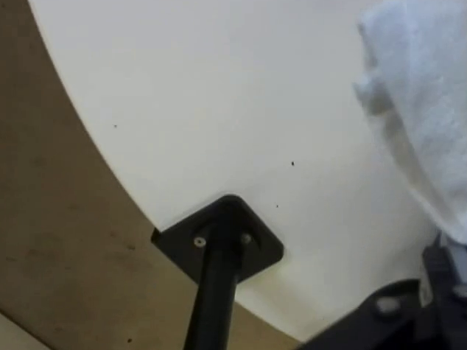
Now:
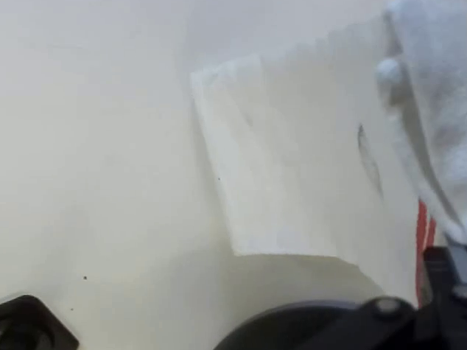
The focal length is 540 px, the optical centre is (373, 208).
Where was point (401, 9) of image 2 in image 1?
moved
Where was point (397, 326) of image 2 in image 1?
on the gripper
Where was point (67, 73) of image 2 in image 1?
out of view
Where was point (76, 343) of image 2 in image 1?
[282, 249]
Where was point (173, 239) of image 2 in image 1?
hidden
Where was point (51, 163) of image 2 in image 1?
[257, 14]
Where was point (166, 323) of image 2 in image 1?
[379, 209]
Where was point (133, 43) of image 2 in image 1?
out of view
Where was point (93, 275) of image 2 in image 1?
[301, 160]
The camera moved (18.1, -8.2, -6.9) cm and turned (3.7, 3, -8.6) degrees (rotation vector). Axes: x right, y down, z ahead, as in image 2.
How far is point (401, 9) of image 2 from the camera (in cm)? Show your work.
Same point in image 1: it moved, so can't triangulate
Depth ≈ 15.2 cm
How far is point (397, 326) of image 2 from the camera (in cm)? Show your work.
Same point in image 1: it moves with the camera, so can't triangulate
Depth ≈ 11.4 cm
